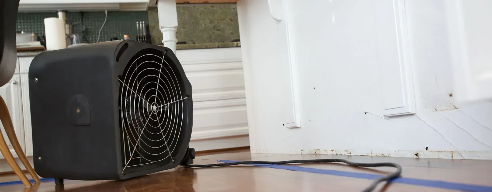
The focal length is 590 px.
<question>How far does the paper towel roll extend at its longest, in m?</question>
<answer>0.27</answer>
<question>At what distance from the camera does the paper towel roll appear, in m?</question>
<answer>4.92</answer>
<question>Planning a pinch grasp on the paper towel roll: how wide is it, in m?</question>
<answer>0.17</answer>
